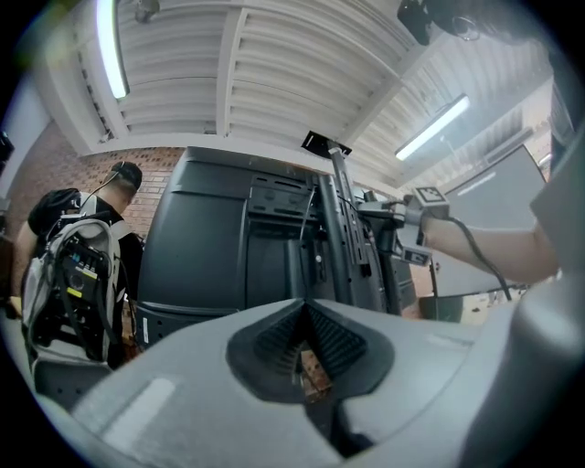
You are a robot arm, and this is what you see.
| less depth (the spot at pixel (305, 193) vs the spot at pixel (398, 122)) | The spot at pixel (305, 193) |
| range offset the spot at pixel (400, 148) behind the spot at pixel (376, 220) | 39.2 inches |
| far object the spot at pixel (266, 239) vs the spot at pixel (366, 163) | The spot at pixel (366, 163) |
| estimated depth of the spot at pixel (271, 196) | 13.7 inches |
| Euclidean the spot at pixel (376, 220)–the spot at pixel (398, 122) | 78.3 inches |
